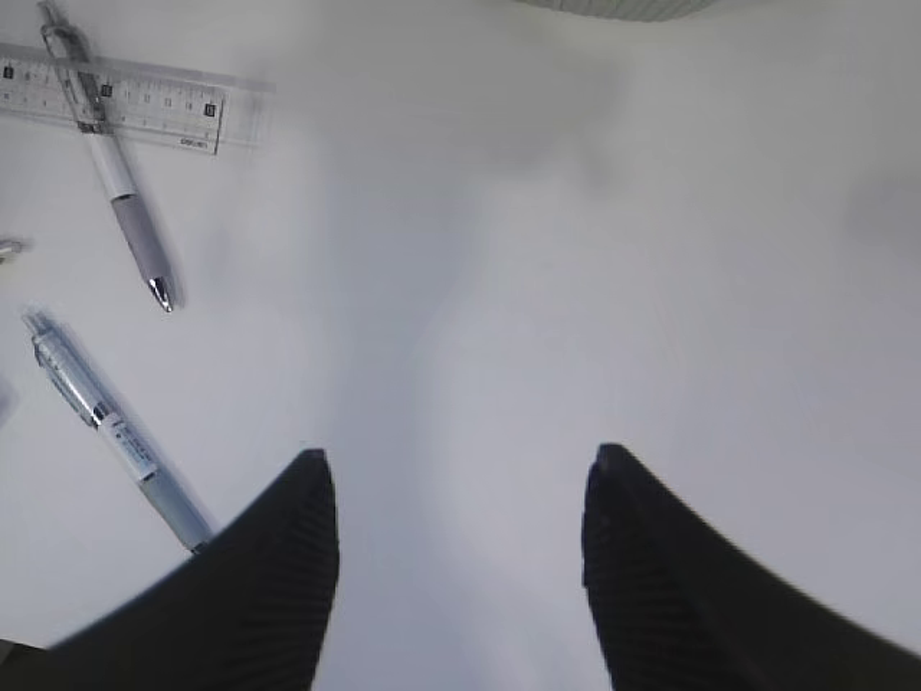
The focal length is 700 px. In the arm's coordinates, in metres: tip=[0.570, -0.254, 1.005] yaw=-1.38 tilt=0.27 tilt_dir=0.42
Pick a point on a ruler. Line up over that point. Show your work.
Ruler: pixel (183, 108)
Spot straight below the gripper: (476, 298)
Error right in the image ~ -0.128 m
Error up in the image ~ 0.085 m
Image right, in the arm's axes = (cos(yaw), sin(yaw)) = (cos(-1.38), sin(-1.38)) = (0.190, -0.982)
Image up, in the arm's axes = (-sin(yaw), cos(yaw)) = (0.982, 0.190)
Move = error right * image right + error up * image up = -0.128 * (0.190, -0.982) + 0.085 * (0.982, 0.190) = (0.059, 0.142) m
Target = tip + move = (0.570, -0.254) + (0.059, 0.142) = (0.629, -0.112) m
Length of the move = sqrt(0.059**2 + 0.142**2) = 0.154 m
Lined up before moving (within 0.02 m)? 0.154 >= 0.02, so no
